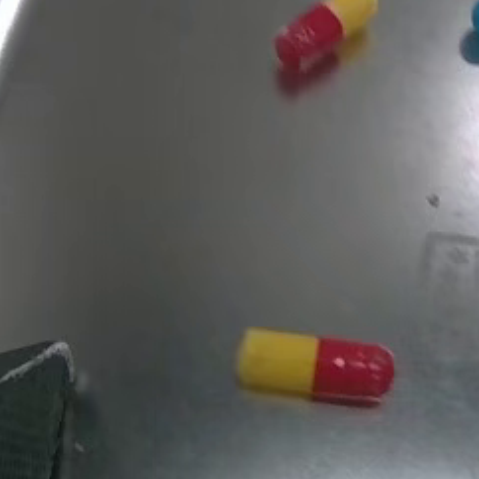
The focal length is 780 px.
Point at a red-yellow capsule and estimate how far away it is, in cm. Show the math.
Position in the image: (321, 369)
Edge pixels: (237, 357), (392, 378)
Size in the image = sqrt((392 - 237)^2 + (378 - 357)^2) = 156 px
Real size: about 2.0 cm
Depth = focal length * real size / size in the image = 780 * 2.0 / 156 = 10.0 cm
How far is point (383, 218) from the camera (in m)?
0.116
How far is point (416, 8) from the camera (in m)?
0.138
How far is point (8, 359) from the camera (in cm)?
9.0
